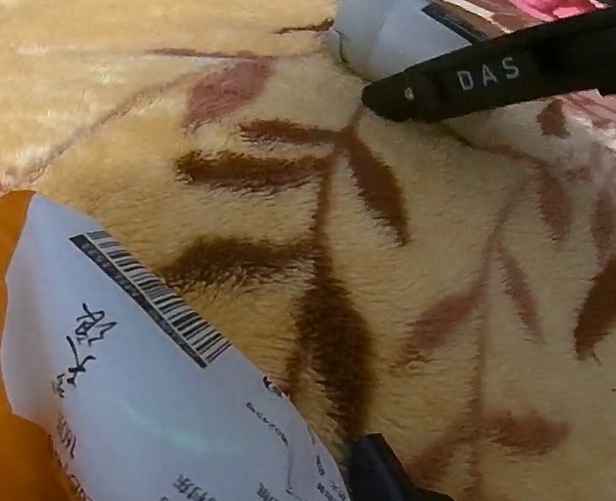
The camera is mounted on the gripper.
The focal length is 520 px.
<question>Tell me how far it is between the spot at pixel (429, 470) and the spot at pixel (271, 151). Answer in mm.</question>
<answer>Around 105 mm</answer>
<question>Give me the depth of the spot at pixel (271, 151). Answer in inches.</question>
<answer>Around 6.5 in</answer>
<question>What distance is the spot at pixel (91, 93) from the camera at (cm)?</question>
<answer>Around 16.9 cm</answer>
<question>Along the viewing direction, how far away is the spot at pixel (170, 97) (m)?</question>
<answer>Around 0.175 m</answer>
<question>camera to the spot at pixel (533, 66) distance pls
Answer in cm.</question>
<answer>Around 12.6 cm</answer>
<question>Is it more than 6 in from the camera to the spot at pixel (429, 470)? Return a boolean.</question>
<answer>False</answer>
